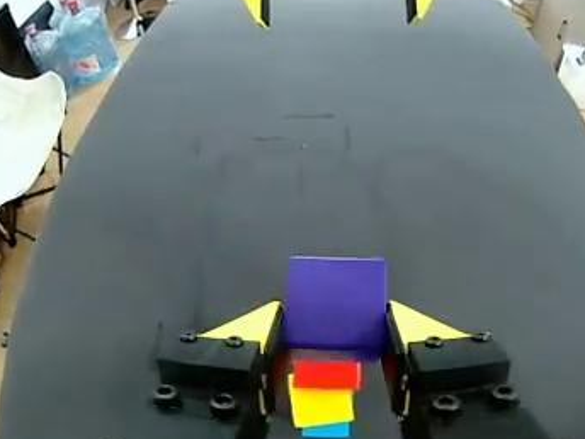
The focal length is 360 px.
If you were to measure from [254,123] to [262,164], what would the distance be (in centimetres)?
6.2

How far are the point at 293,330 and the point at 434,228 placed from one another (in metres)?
0.245

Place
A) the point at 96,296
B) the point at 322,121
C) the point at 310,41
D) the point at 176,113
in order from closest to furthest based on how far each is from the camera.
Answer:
the point at 96,296 → the point at 322,121 → the point at 176,113 → the point at 310,41

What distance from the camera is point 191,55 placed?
0.479m

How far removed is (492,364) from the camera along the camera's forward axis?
6.7cm

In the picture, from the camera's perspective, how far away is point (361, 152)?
1.189ft

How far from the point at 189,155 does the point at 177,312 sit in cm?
17.2

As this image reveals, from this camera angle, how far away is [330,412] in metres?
0.168

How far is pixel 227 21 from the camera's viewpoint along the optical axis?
1.717ft

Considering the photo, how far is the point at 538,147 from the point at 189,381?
42.9 cm

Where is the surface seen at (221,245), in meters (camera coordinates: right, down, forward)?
(-0.064, 0.025, 0.322)

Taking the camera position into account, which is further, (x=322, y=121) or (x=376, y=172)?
(x=322, y=121)

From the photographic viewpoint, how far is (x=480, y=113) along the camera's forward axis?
377 mm

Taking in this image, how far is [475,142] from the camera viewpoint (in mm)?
357

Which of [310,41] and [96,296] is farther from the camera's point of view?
[310,41]

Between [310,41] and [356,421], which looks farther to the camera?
[310,41]

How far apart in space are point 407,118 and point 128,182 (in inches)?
12.73

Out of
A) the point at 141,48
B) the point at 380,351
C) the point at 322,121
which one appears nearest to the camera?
the point at 380,351

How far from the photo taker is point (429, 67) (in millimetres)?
426

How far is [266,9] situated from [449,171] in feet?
0.823

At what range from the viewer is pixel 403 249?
30.5 cm

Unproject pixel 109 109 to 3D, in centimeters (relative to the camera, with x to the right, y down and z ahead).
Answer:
(-25.7, -14.2, 43.4)

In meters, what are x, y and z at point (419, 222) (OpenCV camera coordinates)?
(0.116, 0.004, 0.316)
